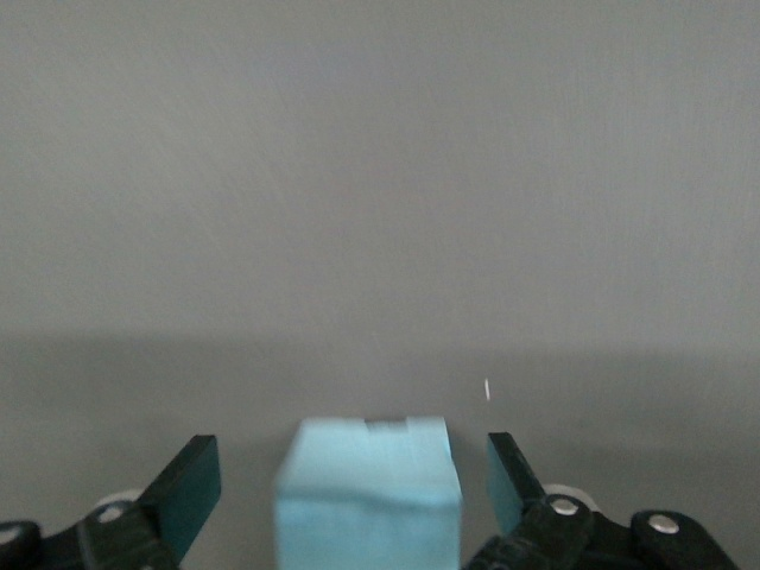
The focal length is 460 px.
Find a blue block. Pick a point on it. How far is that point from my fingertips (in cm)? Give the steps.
Where the fingertips would meet: at (354, 464), depth ≈ 16.4 cm
Blue block: at (368, 492), depth ≈ 15.5 cm
Ahead = object depth − fingertip depth = 15.5 − 16.4 = -0.9 cm
Right of the fingertips ≈ 0.5 cm
Down from the fingertips ≈ 0.6 cm
Total distance = √(ahead² + right² + down²) = √((-0.9)² + 0.5² + 0.6²) = 1.2 cm
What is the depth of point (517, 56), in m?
0.19
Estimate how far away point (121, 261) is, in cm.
20.1
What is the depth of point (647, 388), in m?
0.20
